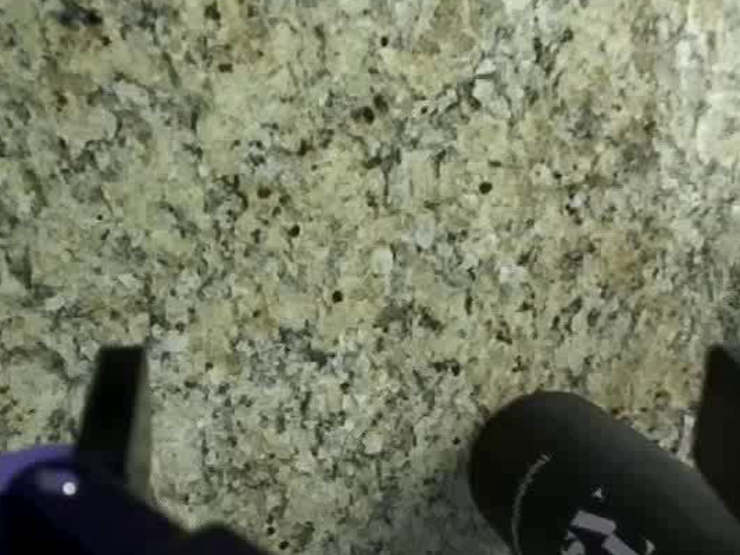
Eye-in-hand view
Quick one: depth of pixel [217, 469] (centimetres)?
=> Around 41.1 centimetres.
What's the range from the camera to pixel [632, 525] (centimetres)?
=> Maybe 35.8 centimetres.
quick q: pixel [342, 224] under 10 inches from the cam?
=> no
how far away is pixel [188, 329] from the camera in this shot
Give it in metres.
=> Approximately 0.393 metres.
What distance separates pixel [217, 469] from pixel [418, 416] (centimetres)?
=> roughly 8.9 centimetres
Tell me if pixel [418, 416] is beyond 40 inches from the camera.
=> no
